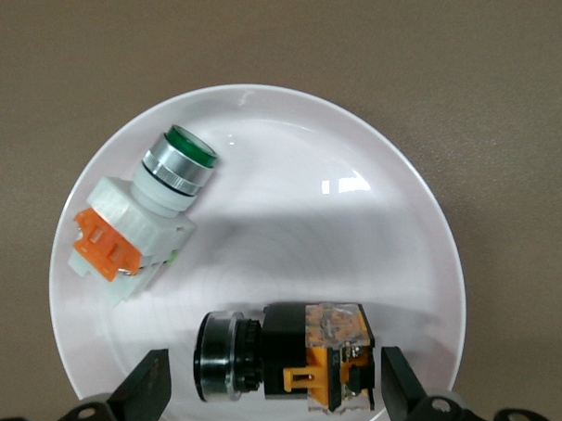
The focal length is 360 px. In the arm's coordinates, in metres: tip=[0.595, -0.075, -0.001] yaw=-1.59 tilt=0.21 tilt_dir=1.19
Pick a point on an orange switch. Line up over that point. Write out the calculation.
Orange switch: pixel (283, 357)
Going straight down, the gripper lands at: (275, 354)
Offset right in the picture ≈ 0.012 m
Offset up in the picture ≈ 0.012 m
Picture right, in the arm's axes = (cos(yaw), sin(yaw)) = (cos(-1.59), sin(-1.59)) = (-0.019, -1.000)
Picture up, in the arm's axes = (-sin(yaw), cos(yaw)) = (1.000, -0.019)
Move = offset right × picture right + offset up × picture up = 0.012 × (-0.019, -1.000) + 0.012 × (1.000, -0.019) = (0.012, -0.012) m
Target = tip + move = (0.595, -0.075) + (0.012, -0.012) = (0.607, -0.087) m
Distance to move = √(0.012² + (-0.012)²) = 0.017 m
Lined up before the move (within 0.02 m)? 0.017 < 0.02, so yes
